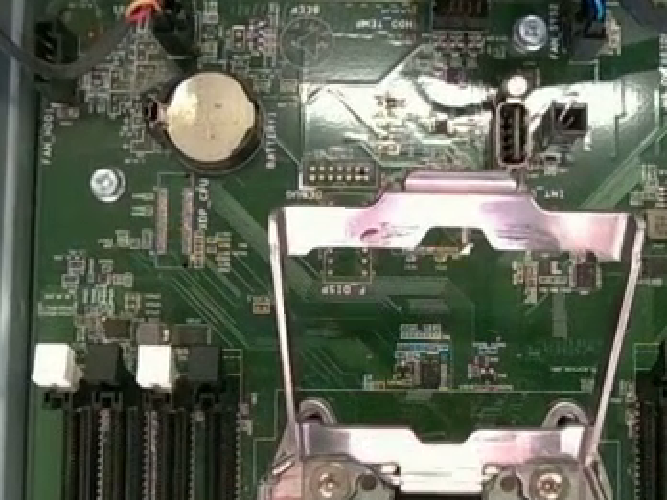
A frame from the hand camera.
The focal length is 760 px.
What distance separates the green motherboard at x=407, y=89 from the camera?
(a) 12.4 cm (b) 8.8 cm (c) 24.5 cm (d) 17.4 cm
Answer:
(d)
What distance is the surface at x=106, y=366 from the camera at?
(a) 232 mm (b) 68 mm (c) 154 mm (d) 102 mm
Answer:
(c)
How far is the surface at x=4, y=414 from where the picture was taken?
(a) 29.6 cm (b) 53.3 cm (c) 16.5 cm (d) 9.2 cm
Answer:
(c)
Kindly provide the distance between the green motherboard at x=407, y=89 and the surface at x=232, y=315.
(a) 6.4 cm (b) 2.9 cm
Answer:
(a)
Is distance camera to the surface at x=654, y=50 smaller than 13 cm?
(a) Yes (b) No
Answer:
(b)
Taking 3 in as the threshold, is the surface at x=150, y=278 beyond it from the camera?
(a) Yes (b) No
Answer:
(a)
